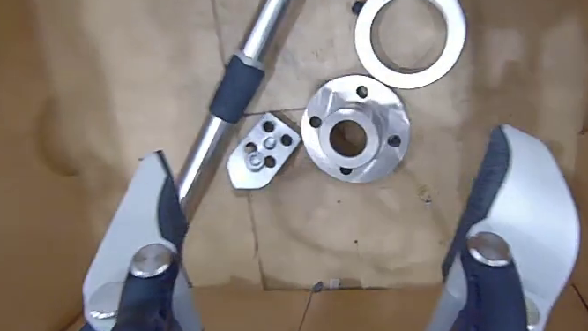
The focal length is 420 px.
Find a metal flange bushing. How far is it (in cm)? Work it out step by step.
Location: (354, 124)
Endpoints: (307, 105), (404, 153)
Size in the image = sqrt((404 - 307)**2 + (153 - 105)**2) = 108 px
Actual size ~ 5.5 cm
Depth = focal length * actual size / size in the image = 420 * 5.5 / 108 = 21.4 cm
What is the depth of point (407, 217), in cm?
23.7
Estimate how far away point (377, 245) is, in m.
0.242
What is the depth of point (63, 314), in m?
0.241
